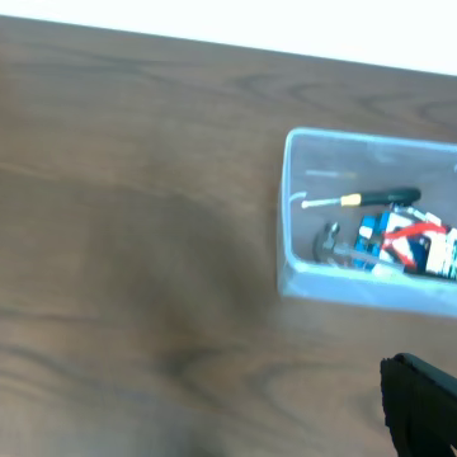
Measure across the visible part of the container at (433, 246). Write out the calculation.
Physical size ≈ 19.8 cm
Endpoints: (426, 312), (445, 143)
Apparent size = √((445 − 426)² + (312 − 143)²) = 170 px
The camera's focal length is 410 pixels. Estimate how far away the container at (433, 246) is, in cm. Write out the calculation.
Distance from the camera = focal length × physical size / apparent size = 410 × 19.8 / 170 = 47.8 cm
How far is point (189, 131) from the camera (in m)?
0.621
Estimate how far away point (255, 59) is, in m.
0.714
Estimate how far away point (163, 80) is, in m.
0.680
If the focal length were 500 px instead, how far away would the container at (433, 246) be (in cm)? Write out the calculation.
Distance from the camera = focal length × physical size / apparent size = 500 × 19.8 / 170 = 58.2 cm
